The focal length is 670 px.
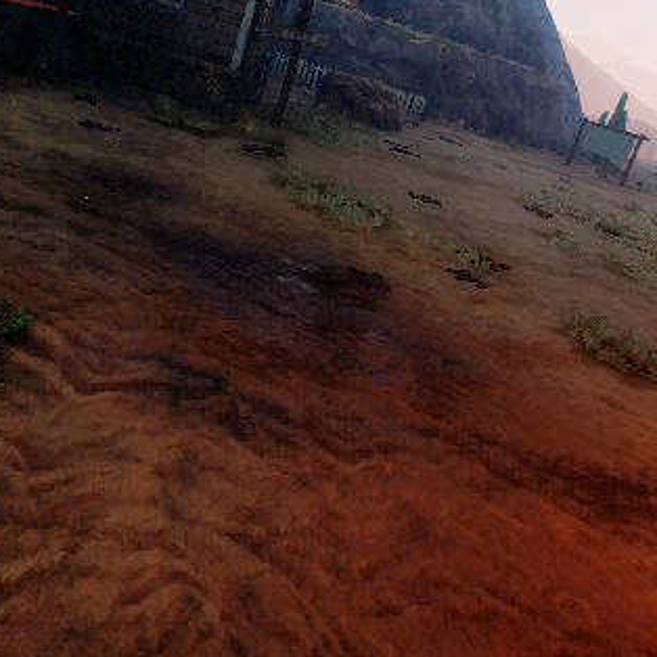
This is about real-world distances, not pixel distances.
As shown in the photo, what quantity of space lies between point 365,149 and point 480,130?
16.5 meters

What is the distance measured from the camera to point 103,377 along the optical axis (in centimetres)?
363

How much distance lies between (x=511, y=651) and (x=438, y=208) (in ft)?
30.2

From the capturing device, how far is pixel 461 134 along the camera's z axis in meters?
25.6

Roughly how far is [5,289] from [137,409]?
4.57 feet

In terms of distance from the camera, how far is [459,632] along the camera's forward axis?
9.45 ft

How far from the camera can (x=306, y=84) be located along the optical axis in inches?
1029

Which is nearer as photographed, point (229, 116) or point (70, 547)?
point (70, 547)

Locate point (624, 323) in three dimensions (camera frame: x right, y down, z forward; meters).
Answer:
(3.46, -0.13, 8.05)

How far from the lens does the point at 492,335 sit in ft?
20.4

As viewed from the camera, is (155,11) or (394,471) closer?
(394,471)

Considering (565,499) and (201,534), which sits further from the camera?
(565,499)

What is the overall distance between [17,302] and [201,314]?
1215mm

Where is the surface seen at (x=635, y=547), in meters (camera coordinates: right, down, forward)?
(1.63, 1.12, 3.86)

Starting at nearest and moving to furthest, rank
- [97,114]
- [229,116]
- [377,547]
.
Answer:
[377,547], [97,114], [229,116]

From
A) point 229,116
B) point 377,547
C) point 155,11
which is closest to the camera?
point 377,547

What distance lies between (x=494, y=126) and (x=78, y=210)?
27.0 m

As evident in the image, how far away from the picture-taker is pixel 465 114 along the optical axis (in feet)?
95.8

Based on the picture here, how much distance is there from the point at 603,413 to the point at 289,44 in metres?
27.0

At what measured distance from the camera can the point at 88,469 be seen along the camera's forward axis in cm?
299

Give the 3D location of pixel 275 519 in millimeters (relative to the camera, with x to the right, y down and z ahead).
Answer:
(-241, 813, 3106)

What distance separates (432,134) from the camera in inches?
934

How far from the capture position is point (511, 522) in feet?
12.0
